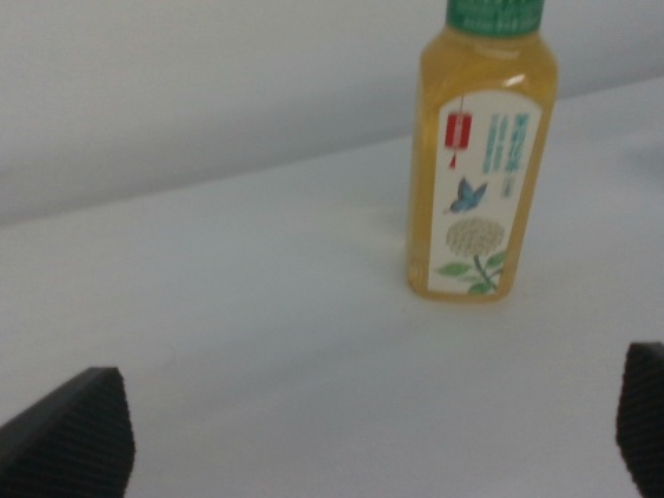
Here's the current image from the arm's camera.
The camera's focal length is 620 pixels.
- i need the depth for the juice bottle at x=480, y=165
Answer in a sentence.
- The juice bottle at x=480, y=165 appears at a camera distance of 0.286 m.
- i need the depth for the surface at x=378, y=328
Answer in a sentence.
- The surface at x=378, y=328 appears at a camera distance of 0.337 m.
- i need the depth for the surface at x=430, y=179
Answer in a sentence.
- The surface at x=430, y=179 appears at a camera distance of 0.299 m.
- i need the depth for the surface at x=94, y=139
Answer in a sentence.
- The surface at x=94, y=139 appears at a camera distance of 0.462 m.
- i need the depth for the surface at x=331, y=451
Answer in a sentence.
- The surface at x=331, y=451 appears at a camera distance of 0.279 m.
